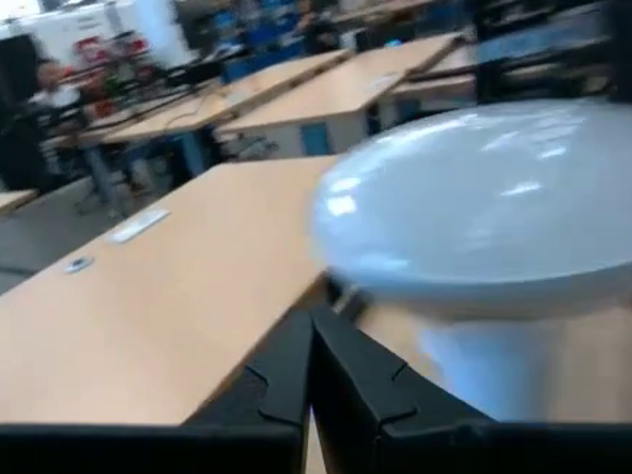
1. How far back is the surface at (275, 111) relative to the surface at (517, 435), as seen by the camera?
219cm.
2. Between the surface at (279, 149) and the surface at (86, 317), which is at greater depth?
The surface at (279, 149).
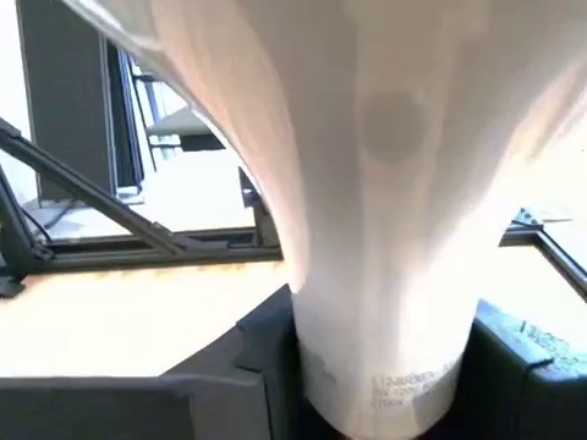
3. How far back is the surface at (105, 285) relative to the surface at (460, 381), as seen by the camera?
45cm.
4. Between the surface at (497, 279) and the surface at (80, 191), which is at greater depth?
The surface at (80, 191).
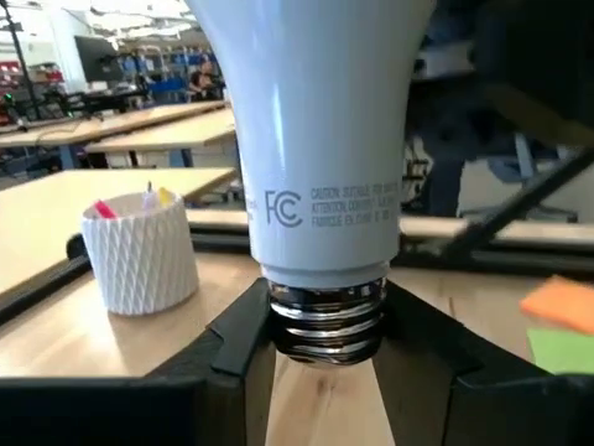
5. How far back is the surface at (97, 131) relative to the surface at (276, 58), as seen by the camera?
218cm.
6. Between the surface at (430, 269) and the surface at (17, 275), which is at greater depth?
The surface at (17, 275).
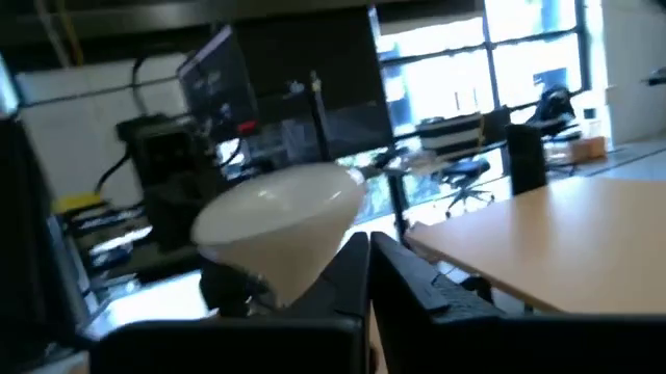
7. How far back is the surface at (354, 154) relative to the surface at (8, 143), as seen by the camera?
105cm.
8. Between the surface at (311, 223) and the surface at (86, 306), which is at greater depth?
The surface at (86, 306).
